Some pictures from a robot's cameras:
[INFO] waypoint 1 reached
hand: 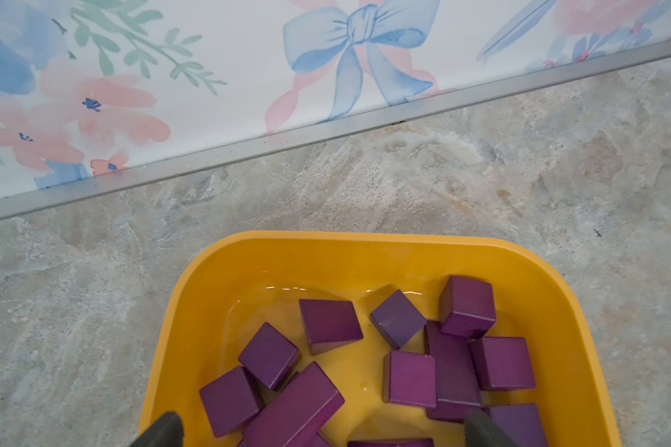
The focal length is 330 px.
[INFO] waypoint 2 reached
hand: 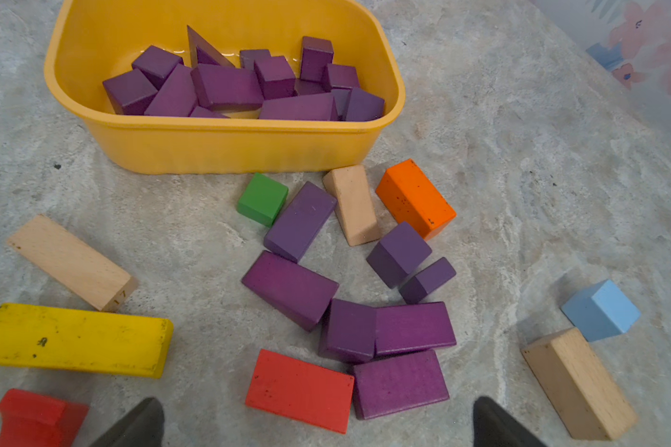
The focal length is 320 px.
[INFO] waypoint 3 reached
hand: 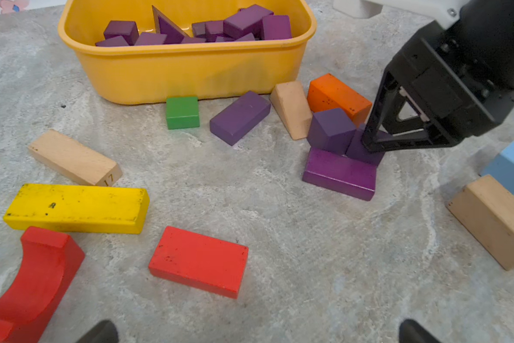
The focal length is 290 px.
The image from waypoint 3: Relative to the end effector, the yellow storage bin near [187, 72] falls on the left.
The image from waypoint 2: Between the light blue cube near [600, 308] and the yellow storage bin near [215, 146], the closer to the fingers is the yellow storage bin.
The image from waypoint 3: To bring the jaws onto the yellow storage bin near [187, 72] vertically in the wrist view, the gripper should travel 36 mm up.
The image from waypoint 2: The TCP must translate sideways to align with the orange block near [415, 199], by 75 mm to the right.
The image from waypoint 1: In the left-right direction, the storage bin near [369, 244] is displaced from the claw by 29 mm to the right.
